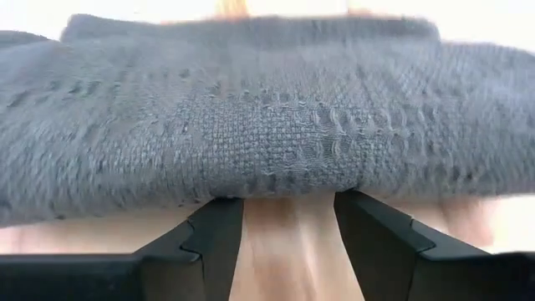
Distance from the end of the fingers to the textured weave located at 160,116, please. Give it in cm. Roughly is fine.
It's 6 centimeters.
